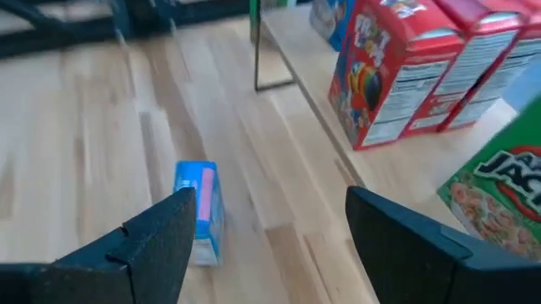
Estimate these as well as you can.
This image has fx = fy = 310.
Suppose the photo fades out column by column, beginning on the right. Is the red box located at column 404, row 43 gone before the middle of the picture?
yes
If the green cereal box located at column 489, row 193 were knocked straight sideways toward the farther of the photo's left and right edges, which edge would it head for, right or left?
left
